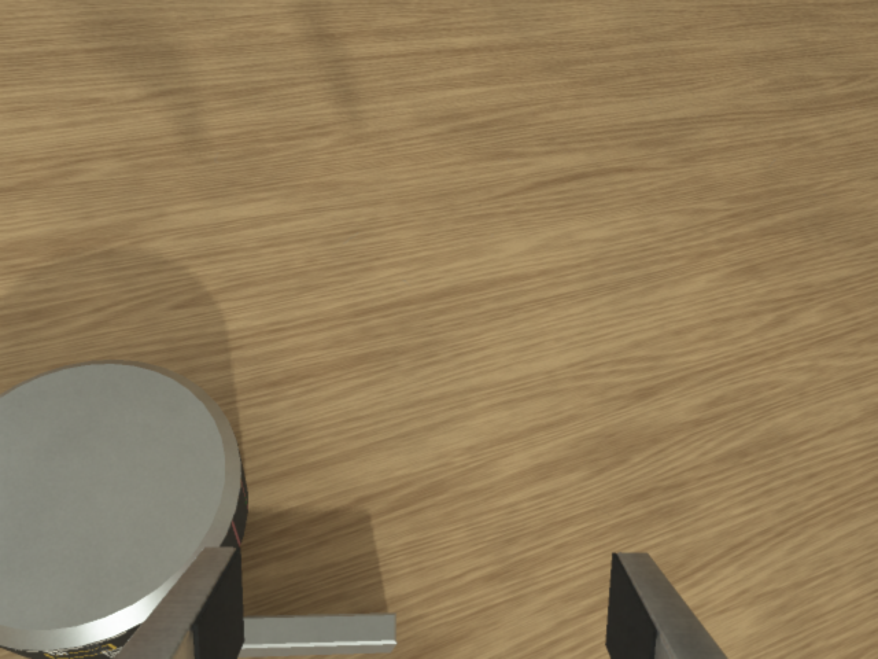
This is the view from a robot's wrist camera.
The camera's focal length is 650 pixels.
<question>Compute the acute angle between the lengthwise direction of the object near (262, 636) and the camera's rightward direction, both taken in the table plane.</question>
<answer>3 degrees</answer>
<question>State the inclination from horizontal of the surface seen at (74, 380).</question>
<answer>0 degrees</answer>
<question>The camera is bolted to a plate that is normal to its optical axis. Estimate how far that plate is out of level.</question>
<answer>35 degrees</answer>
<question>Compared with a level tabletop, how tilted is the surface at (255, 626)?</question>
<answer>0 degrees</answer>
